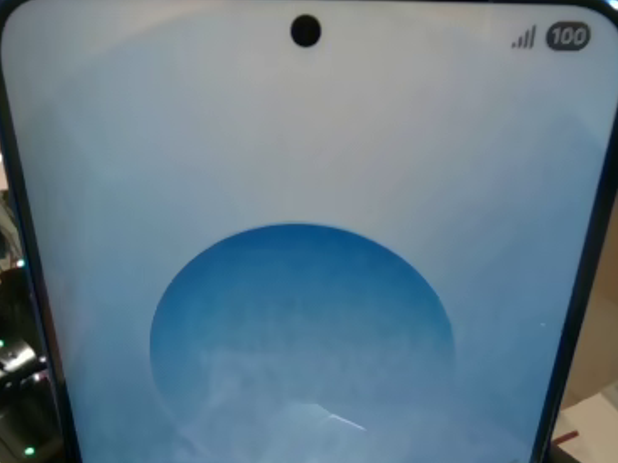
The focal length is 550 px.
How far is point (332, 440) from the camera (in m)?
0.08
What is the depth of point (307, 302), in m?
0.07
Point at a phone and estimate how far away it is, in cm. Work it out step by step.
Position in the image: (314, 155)
Endpoints: (30, 276), (591, 280)
Apparent size = √((591 - 30)² + (280 - 276)²) = 561 px
Actual size ≈ 7.5 cm
Depth = focal length × actual size / apparent size = 550 × 7.5 / 561 = 7.4 cm
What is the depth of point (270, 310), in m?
0.08
